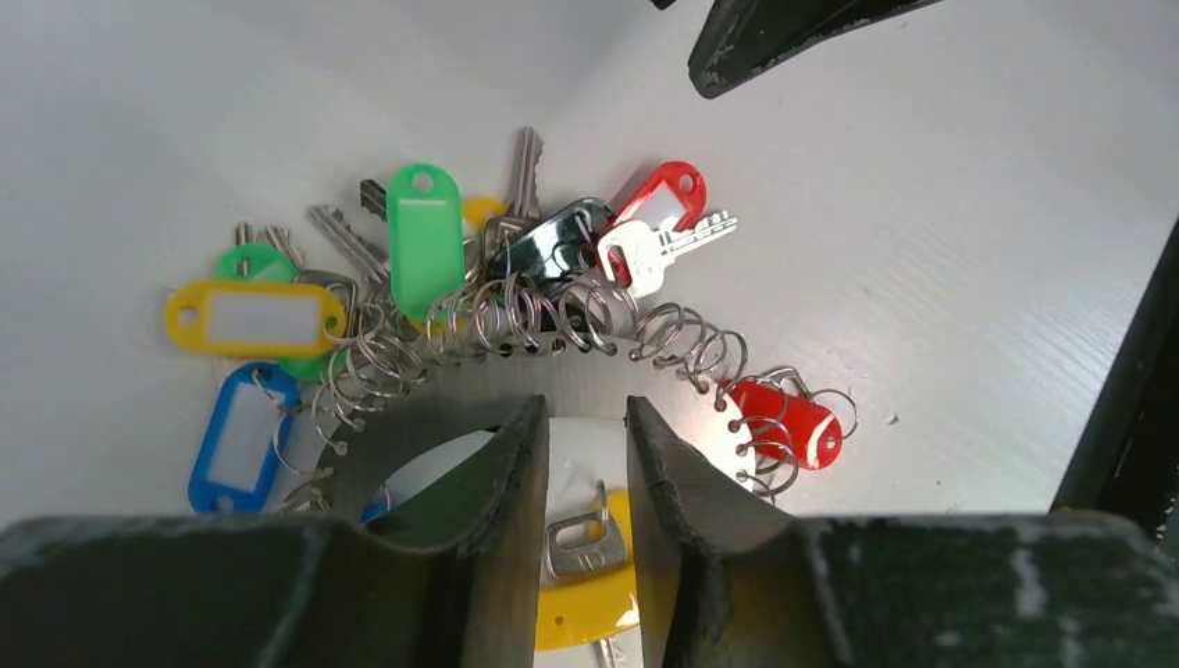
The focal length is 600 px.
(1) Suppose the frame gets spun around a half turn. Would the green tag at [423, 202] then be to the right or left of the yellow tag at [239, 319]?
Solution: left
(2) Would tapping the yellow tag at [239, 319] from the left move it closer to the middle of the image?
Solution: yes
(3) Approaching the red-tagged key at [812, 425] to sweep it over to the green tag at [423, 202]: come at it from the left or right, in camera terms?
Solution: right
